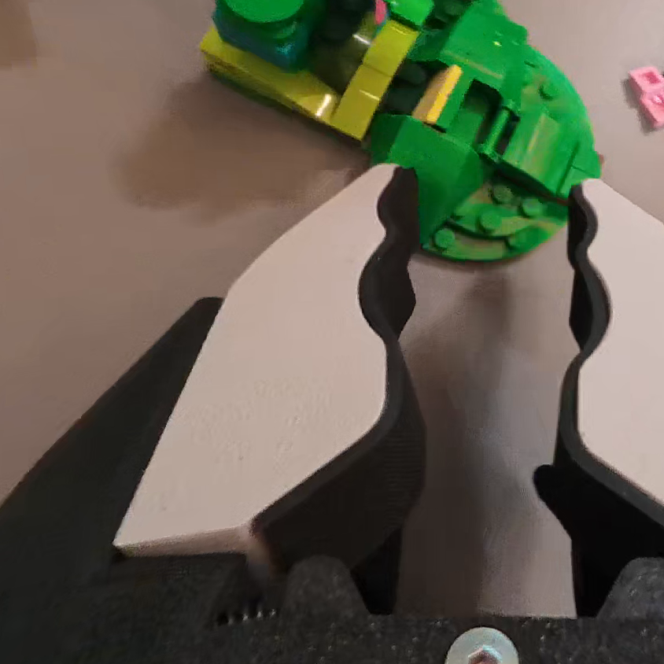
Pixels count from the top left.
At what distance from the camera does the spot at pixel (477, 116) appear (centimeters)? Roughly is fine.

Approximately 14 centimeters.

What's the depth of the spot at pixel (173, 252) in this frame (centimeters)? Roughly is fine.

Approximately 16 centimeters.

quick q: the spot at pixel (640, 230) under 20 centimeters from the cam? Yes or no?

Yes.

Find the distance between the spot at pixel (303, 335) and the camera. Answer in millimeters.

Approximately 90 millimeters.

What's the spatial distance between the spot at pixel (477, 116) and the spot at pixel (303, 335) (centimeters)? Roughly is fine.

Approximately 8 centimeters.

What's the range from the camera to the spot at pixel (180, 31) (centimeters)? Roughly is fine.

Approximately 16 centimeters.

